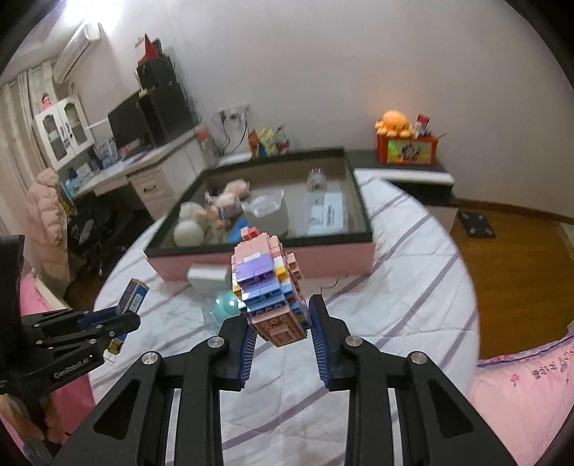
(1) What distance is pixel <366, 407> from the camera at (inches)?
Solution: 1.7 in.
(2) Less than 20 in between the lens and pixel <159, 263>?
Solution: Yes.
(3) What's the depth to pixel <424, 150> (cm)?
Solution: 89.7 cm.
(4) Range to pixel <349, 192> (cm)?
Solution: 29.6 cm.
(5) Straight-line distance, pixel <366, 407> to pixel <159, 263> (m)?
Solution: 0.283 m.
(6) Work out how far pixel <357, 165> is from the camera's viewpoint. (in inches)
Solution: 41.3 in.
